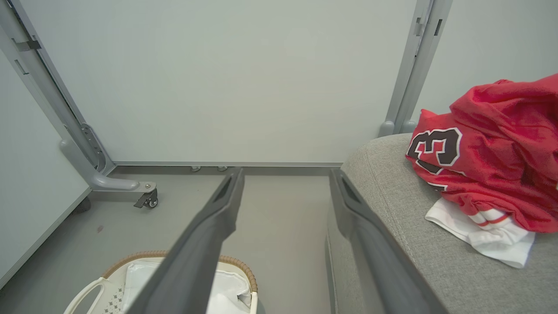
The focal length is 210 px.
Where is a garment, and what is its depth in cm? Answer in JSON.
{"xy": [483, 151], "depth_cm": 19.5}
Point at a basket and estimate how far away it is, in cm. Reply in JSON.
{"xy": [107, 302], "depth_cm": 37.8}
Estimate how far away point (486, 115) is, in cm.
18.6
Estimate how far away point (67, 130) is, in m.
0.629
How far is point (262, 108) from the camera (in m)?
0.634
